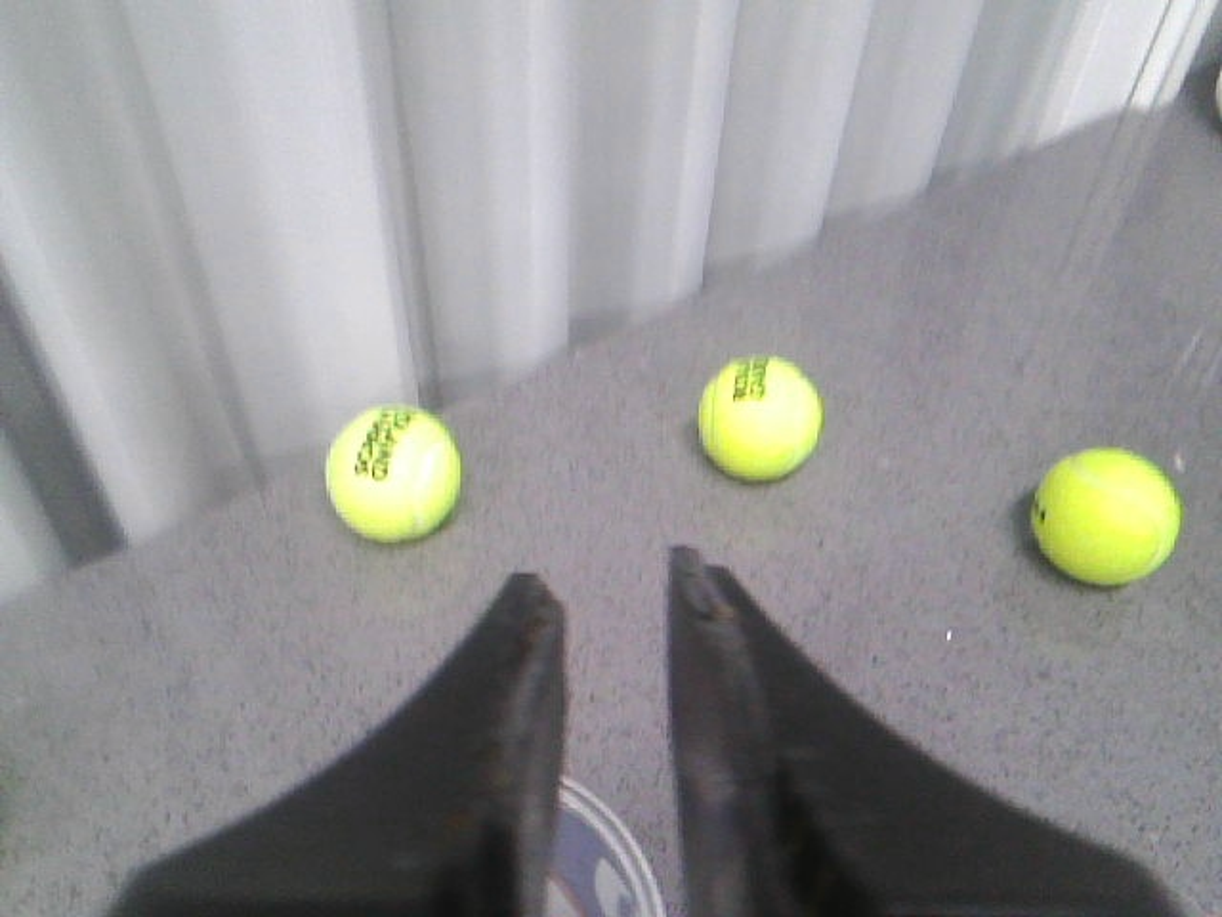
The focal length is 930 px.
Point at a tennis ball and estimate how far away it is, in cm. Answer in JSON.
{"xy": [1104, 507], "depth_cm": 45.8}
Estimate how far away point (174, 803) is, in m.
0.394
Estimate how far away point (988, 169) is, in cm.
84.3
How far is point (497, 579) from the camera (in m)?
0.484
